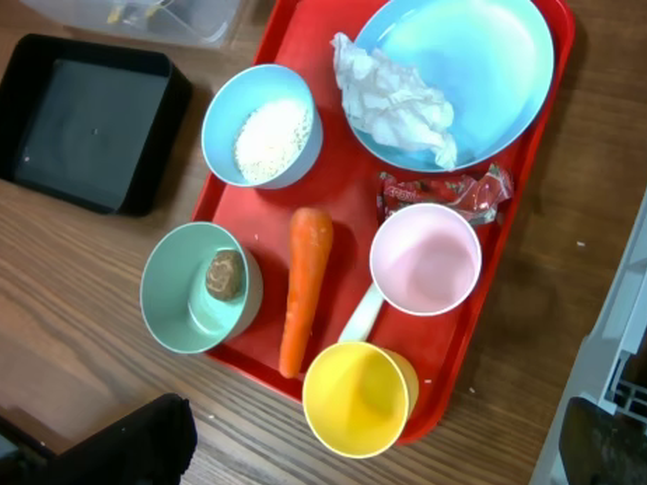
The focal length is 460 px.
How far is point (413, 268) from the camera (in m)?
0.372
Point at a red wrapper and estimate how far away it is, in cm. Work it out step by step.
Pixel: (471, 195)
Edges: (378, 203), (512, 192)
Size in pixels = √((512 - 378)² + (203 - 192)²) = 134 px
Real size ≈ 10.7 cm
Distance from the camera = focal length × real size / size in pixels = 460 × 10.7 / 134 = 36.7 cm
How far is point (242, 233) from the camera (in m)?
0.456
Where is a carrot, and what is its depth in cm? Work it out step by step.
Pixel: (310, 223)
Edges: (300, 367), (313, 209)
Size in pixels = √((313 - 300)² + (367 - 209)²) = 159 px
Real size ≈ 13.9 cm
Distance from the camera = focal length × real size / size in pixels = 460 × 13.9 / 159 = 40.2 cm
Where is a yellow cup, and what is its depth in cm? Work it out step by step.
Pixel: (359, 390)
Edges: (330, 449), (380, 349)
Size in pixels = √((380 - 330)² + (449 - 349)²) = 112 px
Real size ≈ 8.5 cm
Distance from the camera = focal length × real size / size in pixels = 460 × 8.5 / 112 = 34.9 cm
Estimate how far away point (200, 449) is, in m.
0.432
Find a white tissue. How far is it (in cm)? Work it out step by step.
Pixel: (397, 110)
Edges: (375, 139), (412, 67)
Size in pixels = √((412 - 375)² + (139 - 67)²) = 81 px
Real size ≈ 6.9 cm
Distance from the camera = focal length × real size / size in pixels = 460 × 6.9 / 81 = 39.2 cm
